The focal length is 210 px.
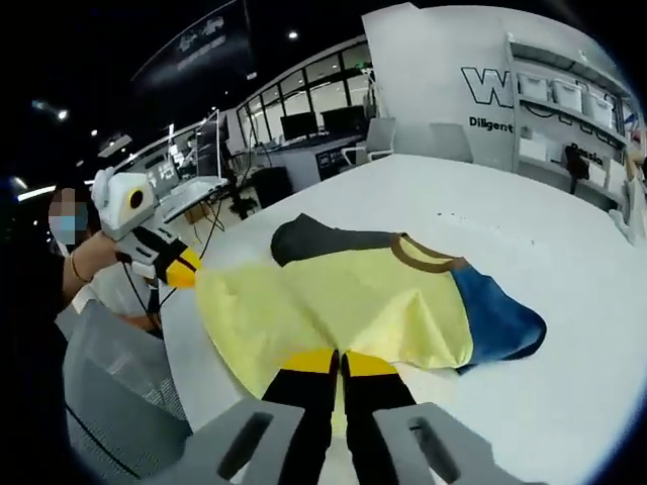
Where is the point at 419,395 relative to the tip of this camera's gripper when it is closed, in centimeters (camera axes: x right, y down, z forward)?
(7.2, 8.8, 3.9)

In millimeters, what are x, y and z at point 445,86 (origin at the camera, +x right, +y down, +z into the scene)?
(1252, -1901, 1635)

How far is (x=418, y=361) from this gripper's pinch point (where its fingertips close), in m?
0.110

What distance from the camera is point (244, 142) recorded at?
214.60 inches

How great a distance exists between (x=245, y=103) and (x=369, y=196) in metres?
6.483

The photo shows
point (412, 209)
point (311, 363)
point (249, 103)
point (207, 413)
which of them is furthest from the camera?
point (249, 103)

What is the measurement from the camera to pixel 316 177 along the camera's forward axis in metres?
2.161

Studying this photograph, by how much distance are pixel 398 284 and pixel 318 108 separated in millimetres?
4364

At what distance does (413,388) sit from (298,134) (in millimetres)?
3032

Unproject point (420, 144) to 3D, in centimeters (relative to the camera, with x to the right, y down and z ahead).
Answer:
(104.4, -133.3, 225.5)

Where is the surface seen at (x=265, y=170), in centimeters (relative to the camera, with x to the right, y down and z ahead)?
(-90.0, -105.2, 247.8)

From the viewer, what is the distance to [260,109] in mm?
4541

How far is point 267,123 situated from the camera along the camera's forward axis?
468.6cm

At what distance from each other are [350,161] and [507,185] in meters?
1.908

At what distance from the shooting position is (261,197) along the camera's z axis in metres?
2.656

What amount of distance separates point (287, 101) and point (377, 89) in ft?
9.720

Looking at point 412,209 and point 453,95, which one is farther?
point 453,95

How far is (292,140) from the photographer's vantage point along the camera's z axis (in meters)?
2.681

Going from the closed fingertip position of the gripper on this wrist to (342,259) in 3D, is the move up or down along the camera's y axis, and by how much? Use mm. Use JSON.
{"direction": "up", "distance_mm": 44}

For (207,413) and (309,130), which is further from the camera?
(309,130)

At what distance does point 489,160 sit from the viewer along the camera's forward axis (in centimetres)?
178.3

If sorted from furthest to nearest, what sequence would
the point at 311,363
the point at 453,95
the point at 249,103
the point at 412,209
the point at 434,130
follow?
1. the point at 249,103
2. the point at 453,95
3. the point at 434,130
4. the point at 412,209
5. the point at 311,363

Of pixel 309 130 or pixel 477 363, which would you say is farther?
pixel 309 130

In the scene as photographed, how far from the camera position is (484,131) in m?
1.670

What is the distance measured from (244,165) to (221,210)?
178.6 centimetres

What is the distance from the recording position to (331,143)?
6.876 ft

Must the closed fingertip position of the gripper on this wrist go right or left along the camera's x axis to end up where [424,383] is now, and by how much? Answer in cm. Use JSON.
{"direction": "right", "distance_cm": 8.0}
